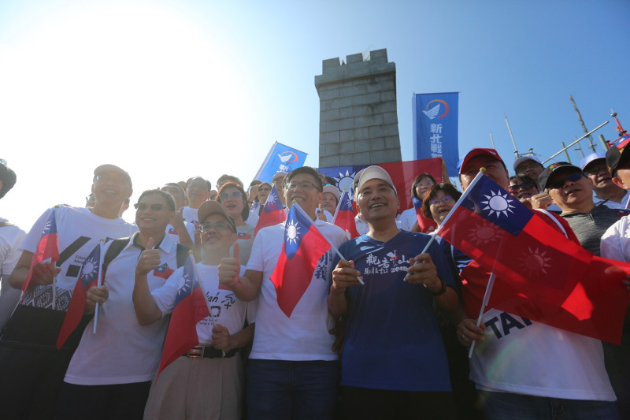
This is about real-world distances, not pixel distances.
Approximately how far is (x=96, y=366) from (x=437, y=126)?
856 centimetres

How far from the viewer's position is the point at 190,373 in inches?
98.9

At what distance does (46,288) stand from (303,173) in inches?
106

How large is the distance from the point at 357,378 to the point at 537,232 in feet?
5.23

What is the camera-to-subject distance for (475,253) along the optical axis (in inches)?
86.0

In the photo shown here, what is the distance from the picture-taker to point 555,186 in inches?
118

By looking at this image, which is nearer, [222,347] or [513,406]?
[513,406]

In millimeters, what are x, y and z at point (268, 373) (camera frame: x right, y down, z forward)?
(-346, 1230, 2314)

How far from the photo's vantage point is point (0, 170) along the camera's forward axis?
3.77 metres

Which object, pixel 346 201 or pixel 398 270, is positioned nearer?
pixel 398 270

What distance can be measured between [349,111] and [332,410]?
27.5ft

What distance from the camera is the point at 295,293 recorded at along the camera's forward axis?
7.85 feet

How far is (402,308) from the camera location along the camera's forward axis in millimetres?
2193

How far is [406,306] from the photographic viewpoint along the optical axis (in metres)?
2.19

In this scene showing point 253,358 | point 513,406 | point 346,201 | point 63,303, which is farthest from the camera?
point 346,201

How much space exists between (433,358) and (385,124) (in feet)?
25.4

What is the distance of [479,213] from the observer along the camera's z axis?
2.27m

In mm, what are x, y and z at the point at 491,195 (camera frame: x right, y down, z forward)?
(1307, -111, 2287)

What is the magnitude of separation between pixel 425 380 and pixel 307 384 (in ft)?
2.77

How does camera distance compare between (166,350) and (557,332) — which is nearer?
(557,332)

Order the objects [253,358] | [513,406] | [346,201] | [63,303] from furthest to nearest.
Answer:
[346,201] → [63,303] → [253,358] → [513,406]

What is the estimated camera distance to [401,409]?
198 cm

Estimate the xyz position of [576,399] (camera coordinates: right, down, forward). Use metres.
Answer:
(1.56, 1.13, 1.84)
